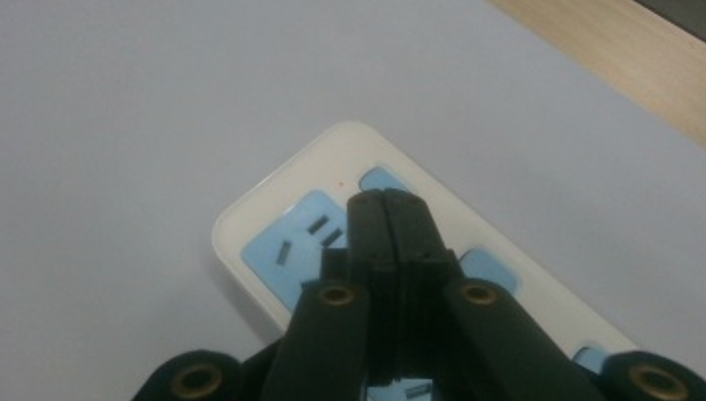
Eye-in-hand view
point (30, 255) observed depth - 16.1 cm
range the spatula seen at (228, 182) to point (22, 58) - not visible
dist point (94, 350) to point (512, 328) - 14.5 cm
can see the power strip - yes
